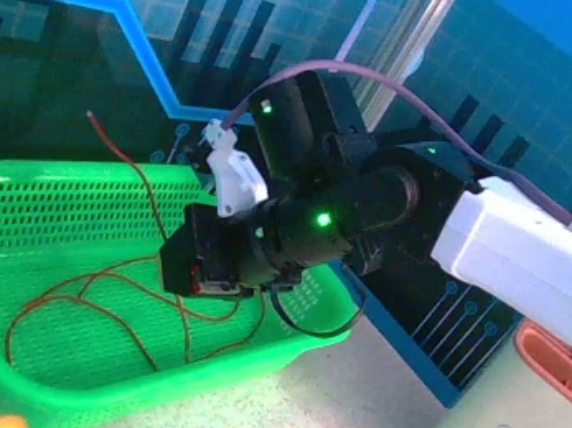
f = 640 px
The 3D distance between the spot at (305, 176) and the spot at (81, 244) comes to 34.1 centimetres.
A string stretched from the spot at (175, 404) to the spot at (228, 165) would measure 23.8 centimetres.
The spot at (175, 404) lies at roughly 59.4 centimetres from the camera.
